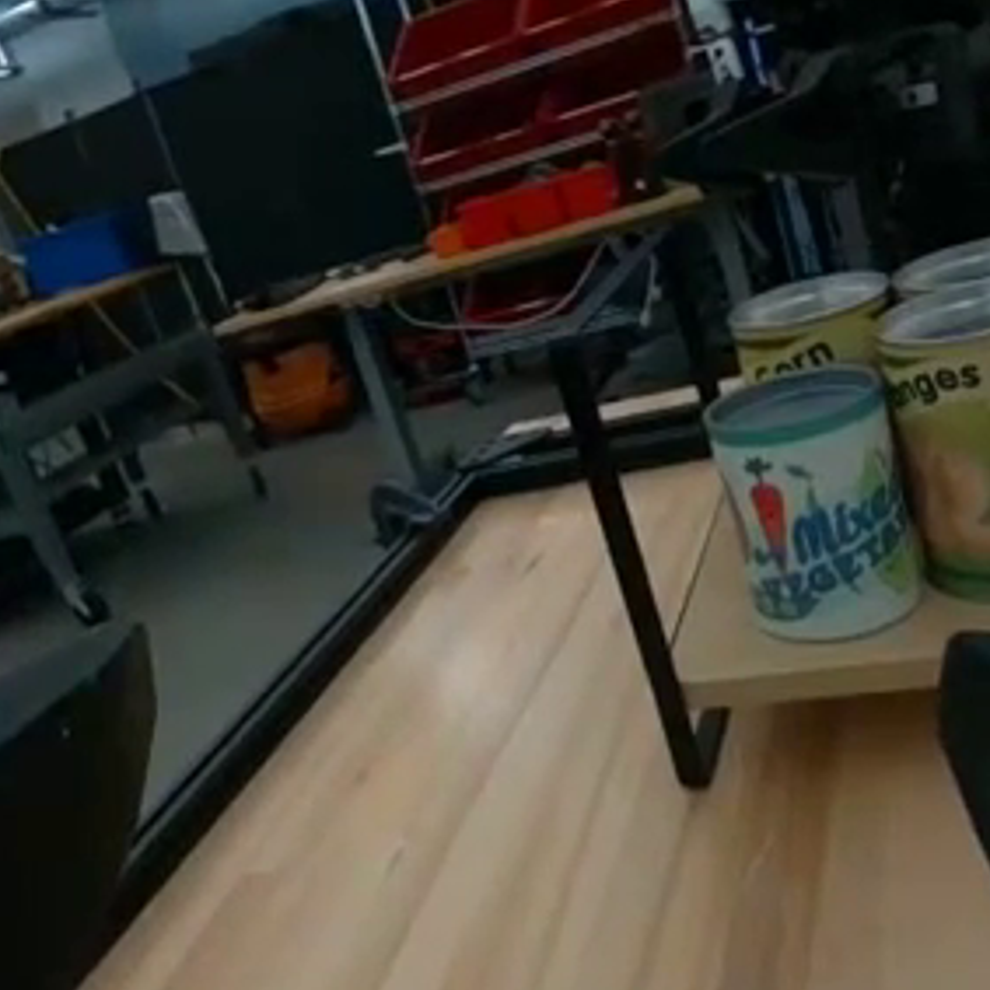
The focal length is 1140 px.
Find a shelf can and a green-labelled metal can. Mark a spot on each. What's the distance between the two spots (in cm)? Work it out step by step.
Shelf can: at (795, 428), depth ≈ 39.3 cm
Green-labelled metal can: at (802, 327), depth ≈ 46.4 cm
Difference across the image ≈ 5.1 cm
Depth difference = 46.4 − 39.3 = 7.1 cm
Distance = √(difference across the image² + depth difference²) = √(5.1² + 7.1²) = 8.7 cm
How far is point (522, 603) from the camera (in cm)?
65.8
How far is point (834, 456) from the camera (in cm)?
39.4
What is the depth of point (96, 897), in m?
0.092
